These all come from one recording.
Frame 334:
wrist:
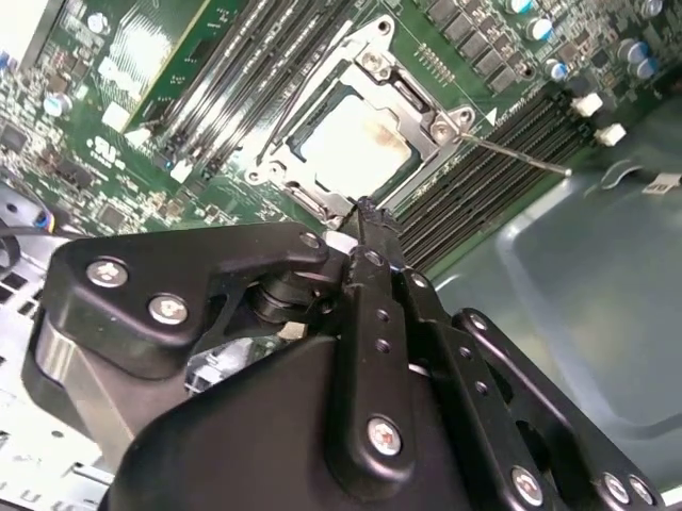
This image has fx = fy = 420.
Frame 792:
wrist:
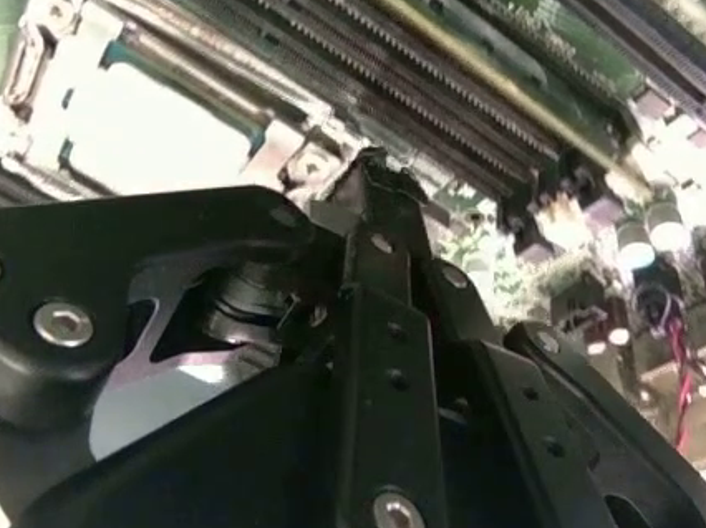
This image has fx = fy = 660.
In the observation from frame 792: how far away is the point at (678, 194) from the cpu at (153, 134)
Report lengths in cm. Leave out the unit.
13.0
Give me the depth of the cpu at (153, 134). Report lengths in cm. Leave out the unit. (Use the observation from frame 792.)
16.3
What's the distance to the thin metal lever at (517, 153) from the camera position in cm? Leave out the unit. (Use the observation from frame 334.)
20.9
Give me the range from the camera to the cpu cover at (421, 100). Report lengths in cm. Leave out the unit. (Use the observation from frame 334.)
19.5
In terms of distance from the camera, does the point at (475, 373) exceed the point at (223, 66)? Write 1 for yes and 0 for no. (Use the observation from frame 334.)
0
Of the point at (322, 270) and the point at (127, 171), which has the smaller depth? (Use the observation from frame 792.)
point at (322, 270)
